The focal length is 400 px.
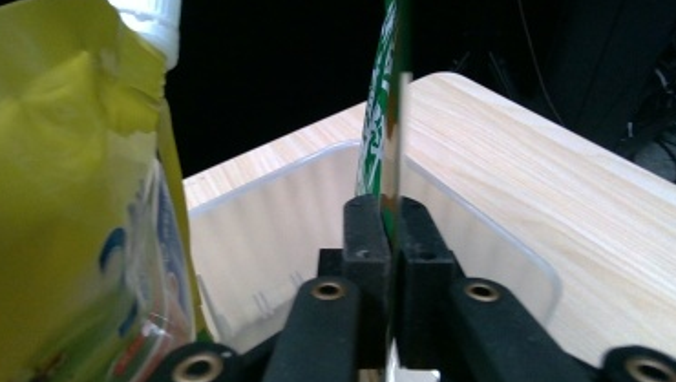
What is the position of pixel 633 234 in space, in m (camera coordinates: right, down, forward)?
(0.200, 0.030, 0.264)

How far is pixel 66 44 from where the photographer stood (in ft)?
0.230

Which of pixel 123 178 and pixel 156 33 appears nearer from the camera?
pixel 123 178

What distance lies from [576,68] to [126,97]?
50.73 inches

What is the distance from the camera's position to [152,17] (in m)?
0.103

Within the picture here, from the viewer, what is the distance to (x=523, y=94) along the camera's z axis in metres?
1.258

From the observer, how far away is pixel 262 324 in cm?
24.0

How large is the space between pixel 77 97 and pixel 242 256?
15.9 centimetres

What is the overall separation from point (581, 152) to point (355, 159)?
221mm

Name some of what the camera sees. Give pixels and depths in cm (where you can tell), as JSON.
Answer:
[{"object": "green pouch", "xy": [380, 116]}, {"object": "yellow spouted pouch", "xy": [53, 216], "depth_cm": 6.2}, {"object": "clear bin", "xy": [466, 225]}]

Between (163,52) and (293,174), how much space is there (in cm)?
11.1

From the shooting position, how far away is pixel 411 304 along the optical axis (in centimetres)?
7.4

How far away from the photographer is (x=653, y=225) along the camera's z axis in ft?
0.877

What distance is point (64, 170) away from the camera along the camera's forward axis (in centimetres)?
6.4

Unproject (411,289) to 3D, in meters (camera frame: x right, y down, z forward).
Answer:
(0.014, 0.018, 0.074)

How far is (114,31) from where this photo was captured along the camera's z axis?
8.6cm

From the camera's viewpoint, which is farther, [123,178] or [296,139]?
[296,139]

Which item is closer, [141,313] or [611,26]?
[141,313]
